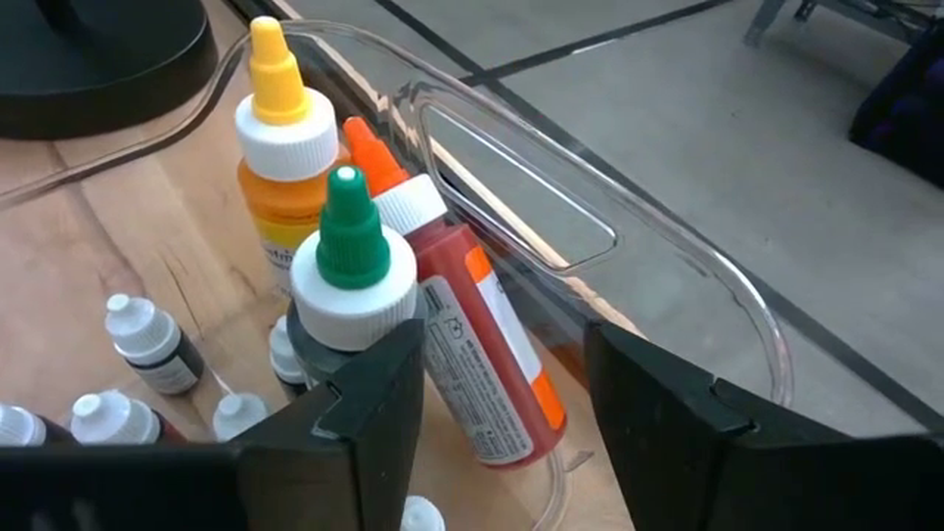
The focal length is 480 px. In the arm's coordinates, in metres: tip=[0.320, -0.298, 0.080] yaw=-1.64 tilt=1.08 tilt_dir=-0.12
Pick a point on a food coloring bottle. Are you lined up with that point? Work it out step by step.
Food coloring bottle: pixel (496, 390)
Going straight down, the gripper lands at: (498, 399)
Error right in the picture: about 0.000 m
Error up in the picture: about 0.002 m
Picture right, in the arm's axes = (cos(yaw), sin(yaw)) = (cos(-1.64), sin(-1.64)) = (-0.069, -0.998)
Picture up, in the arm's axes = (-sin(yaw), cos(yaw)) = (0.998, -0.069)
Move = error right * picture right + error up * picture up = 0.000 * (-0.069, -0.998) + 0.002 * (0.998, -0.069) = (0.002, 0.000) m
Target = tip + move = (0.320, -0.298) + (0.002, 0.000) = (0.322, -0.298) m
Length of the move = sqrt(0.002^2 + 0.000^2) = 0.002 m
Lined up (within 0.02 m)? 0.002 < 0.02, so yes
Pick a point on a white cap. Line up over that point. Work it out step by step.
White cap: pixel (112, 419)
Going straight down, the gripper lands at: (498, 399)
Error right in the picture: about -0.107 m
Error up in the picture: about -0.003 m
Picture right, in the arm's axes = (cos(yaw), sin(yaw)) = (cos(-1.64), sin(-1.64)) = (-0.069, -0.998)
Picture up, in the arm's axes = (-sin(yaw), cos(yaw)) = (0.998, -0.069)
Move = error right * picture right + error up * picture up = -0.107 * (-0.069, -0.998) + (-0.003) * (0.998, -0.069) = (0.004, 0.107) m
Target = tip + move = (0.320, -0.298) + (0.004, 0.107) = (0.324, -0.191) m
Length of the move = sqrt(0.004^2 + 0.107^2) = 0.107 m
Lined up before the move (within 0.02 m)? 0.107 >= 0.02, so no
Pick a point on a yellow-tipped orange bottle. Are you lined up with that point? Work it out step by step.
Yellow-tipped orange bottle: pixel (286, 124)
Going straight down, the gripper lands at: (498, 399)
Error right in the picture: about -0.061 m
Error up in the picture: about 0.055 m
Picture right, in the arm's axes = (cos(yaw), sin(yaw)) = (cos(-1.64), sin(-1.64)) = (-0.069, -0.998)
Picture up, in the arm's axes = (-sin(yaw), cos(yaw)) = (0.998, -0.069)
Move = error right * picture right + error up * picture up = -0.061 * (-0.069, -0.998) + 0.055 * (0.998, -0.069) = (0.059, 0.057) m
Target = tip + move = (0.320, -0.298) + (0.059, 0.057) = (0.379, -0.241) m
Length of the move = sqrt(0.059^2 + 0.057^2) = 0.082 m
Lined up (within 0.02 m)? 0.082 >= 0.02, so no
